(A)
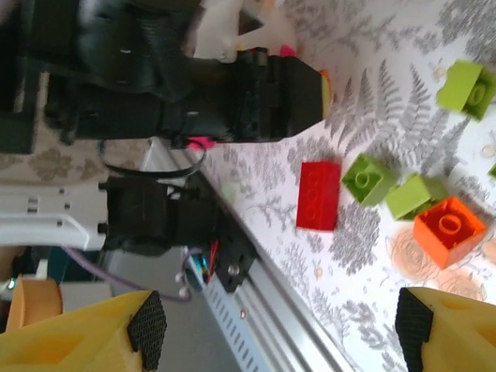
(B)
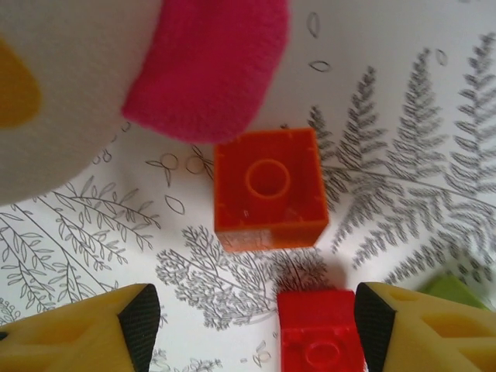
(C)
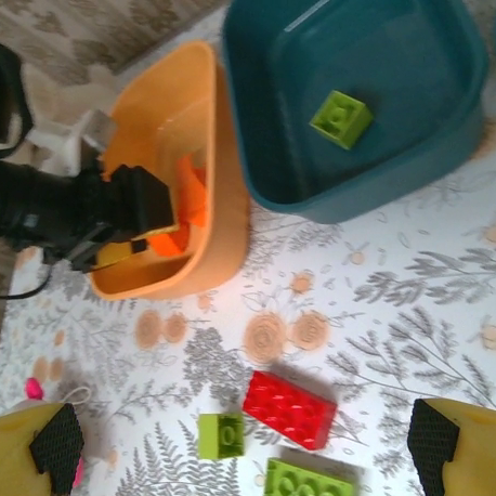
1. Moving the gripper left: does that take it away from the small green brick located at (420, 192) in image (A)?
Yes
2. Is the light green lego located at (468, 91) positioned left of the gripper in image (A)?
No
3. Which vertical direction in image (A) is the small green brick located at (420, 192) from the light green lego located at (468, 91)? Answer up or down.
down
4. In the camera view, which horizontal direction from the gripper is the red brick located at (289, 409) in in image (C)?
right
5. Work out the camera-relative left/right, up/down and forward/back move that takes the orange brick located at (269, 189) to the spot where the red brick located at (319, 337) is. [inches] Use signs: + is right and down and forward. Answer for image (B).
(+0.7, +2.1, +0.6)
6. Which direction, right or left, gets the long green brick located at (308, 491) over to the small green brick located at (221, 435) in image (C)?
left
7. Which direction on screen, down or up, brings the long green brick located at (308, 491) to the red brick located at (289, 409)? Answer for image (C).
up
